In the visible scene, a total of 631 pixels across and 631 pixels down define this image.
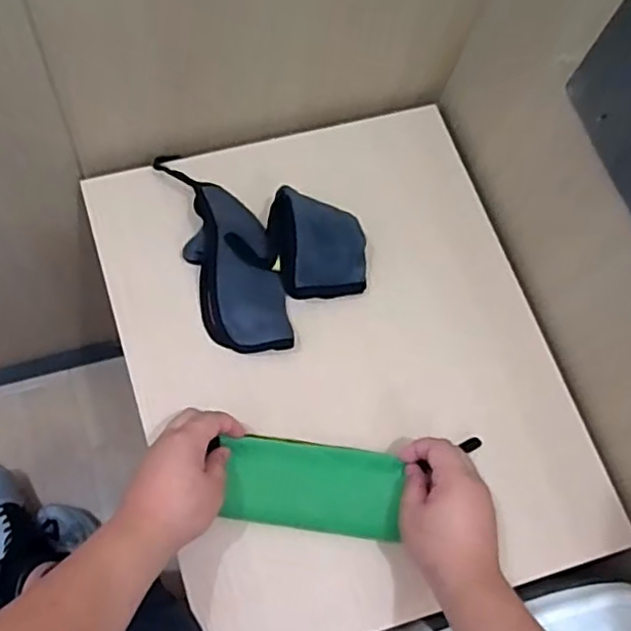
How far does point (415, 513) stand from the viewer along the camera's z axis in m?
0.48

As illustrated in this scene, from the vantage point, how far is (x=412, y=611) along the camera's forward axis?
0.51 metres

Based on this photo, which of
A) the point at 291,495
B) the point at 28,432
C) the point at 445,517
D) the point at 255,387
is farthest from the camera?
the point at 28,432

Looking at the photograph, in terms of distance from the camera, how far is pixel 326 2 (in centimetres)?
58.6

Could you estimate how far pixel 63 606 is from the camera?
1.066 ft

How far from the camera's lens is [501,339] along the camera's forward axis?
626 millimetres

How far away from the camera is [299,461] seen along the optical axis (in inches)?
20.65

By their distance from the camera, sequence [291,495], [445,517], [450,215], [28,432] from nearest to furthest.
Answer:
1. [445,517]
2. [291,495]
3. [450,215]
4. [28,432]

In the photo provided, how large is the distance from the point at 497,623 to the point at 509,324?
12.55 inches

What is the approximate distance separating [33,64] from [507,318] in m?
0.48

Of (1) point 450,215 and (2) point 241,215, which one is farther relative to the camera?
(1) point 450,215

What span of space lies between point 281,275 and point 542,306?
10.40 inches

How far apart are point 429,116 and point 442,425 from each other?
35.4 centimetres

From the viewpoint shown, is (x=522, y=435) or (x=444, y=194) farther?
(x=444, y=194)

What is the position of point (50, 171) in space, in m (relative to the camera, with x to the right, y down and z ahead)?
(-0.277, -0.149, 0.639)

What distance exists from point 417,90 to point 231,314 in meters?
0.33

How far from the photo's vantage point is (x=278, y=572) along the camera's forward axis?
0.50 meters

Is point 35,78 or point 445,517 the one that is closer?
point 445,517

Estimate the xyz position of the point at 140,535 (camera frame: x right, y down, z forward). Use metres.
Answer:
(-0.118, 0.149, 0.391)

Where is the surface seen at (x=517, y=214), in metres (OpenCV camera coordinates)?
(0.199, -0.096, 0.657)

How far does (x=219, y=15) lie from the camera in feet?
1.77

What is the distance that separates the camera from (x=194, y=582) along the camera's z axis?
0.48 meters

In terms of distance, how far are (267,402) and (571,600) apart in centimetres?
32.0
